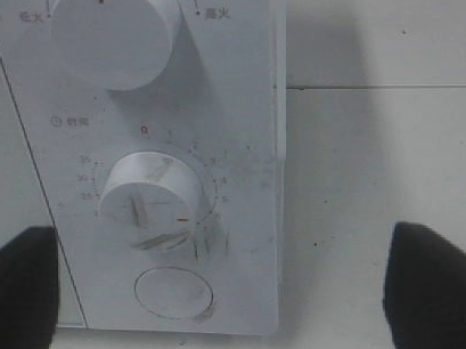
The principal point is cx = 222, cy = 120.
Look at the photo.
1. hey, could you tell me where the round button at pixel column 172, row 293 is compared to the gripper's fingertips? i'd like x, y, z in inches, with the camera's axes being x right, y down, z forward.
(-0.9, 1.9, 5.4)
